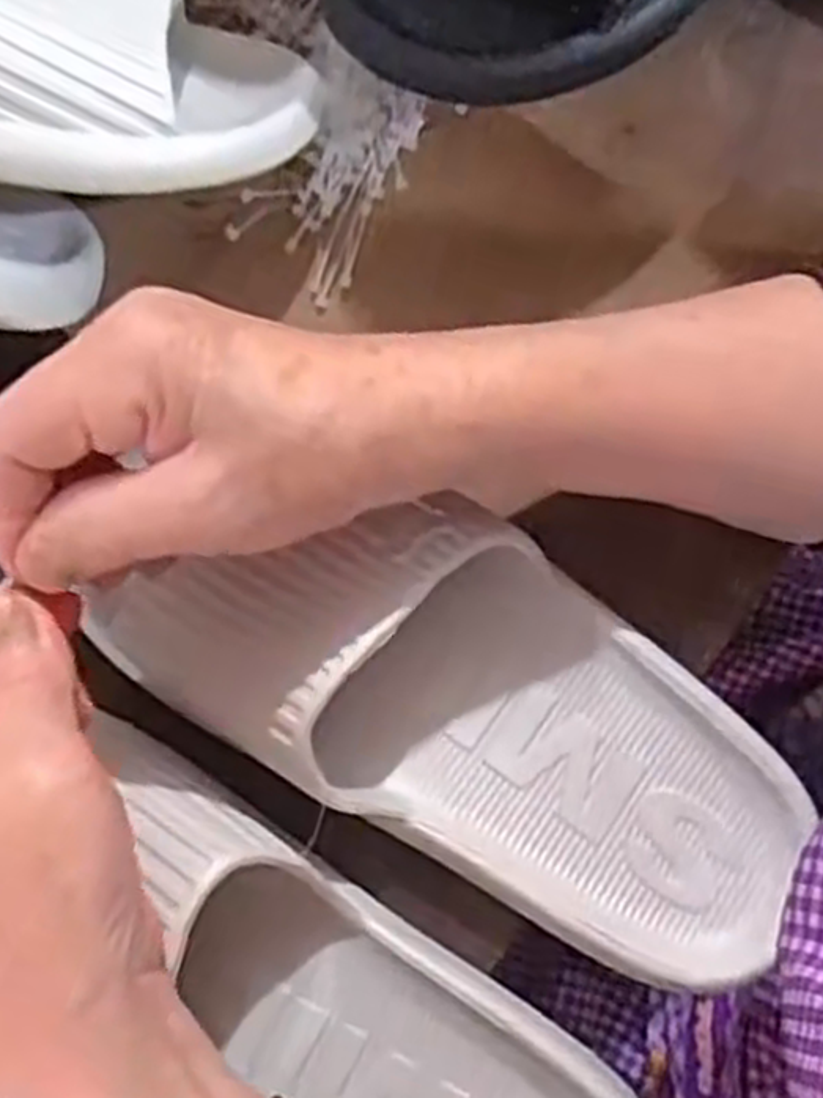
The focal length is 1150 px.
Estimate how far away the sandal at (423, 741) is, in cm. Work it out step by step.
Opposite edges: (100, 584), (770, 968)
Physical size ~ 23.0 cm
Size in pixels = sqrt((770 - 100)**2 + (968 - 584)**2) = 772 px
Distance = focal length * physical size / size in pixels = 1150 * 23.0 / 772 = 34.3 cm
